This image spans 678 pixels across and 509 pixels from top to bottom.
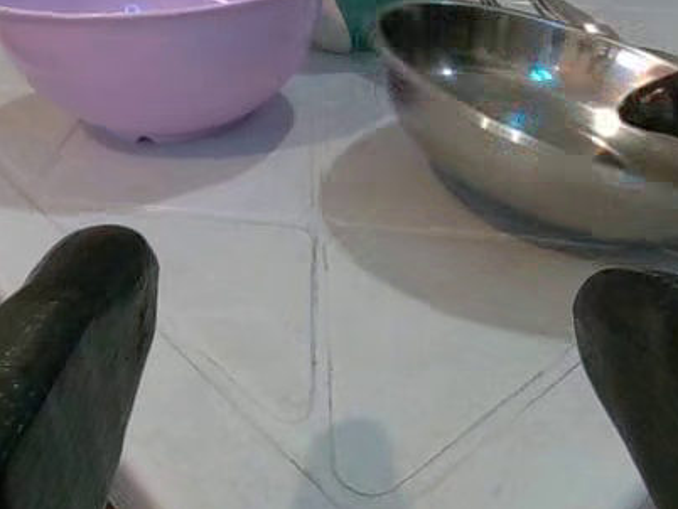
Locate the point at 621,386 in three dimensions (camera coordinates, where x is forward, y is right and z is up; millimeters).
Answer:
(91, 37, -17)

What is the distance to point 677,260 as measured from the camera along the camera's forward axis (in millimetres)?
224

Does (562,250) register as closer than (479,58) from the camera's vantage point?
Yes

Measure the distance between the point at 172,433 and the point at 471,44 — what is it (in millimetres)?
226

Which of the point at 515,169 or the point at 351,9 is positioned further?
the point at 351,9

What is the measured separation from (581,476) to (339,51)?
29.0 cm

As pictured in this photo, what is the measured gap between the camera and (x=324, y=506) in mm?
148

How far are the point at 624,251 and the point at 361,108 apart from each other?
14.5 cm

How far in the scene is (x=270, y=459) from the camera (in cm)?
15.9

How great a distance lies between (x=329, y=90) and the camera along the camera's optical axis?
0.344 metres

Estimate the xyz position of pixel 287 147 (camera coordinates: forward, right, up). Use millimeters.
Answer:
(294, -22, 46)

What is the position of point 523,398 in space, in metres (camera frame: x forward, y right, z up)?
(0.173, 0.046, -0.036)

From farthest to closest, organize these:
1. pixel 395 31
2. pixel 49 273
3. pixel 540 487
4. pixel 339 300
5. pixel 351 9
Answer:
pixel 351 9 → pixel 395 31 → pixel 339 300 → pixel 540 487 → pixel 49 273

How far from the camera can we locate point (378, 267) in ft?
0.728

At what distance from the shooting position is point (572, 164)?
0.656ft

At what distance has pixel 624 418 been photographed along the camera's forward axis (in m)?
0.091

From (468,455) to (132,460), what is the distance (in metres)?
0.078

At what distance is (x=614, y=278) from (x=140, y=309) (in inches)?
2.60

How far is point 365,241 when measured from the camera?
234 mm

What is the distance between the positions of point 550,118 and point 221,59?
0.144 m

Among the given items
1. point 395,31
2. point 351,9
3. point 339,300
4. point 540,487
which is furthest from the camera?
point 351,9

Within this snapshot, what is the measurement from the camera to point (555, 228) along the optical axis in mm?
235

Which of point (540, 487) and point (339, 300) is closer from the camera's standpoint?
point (540, 487)
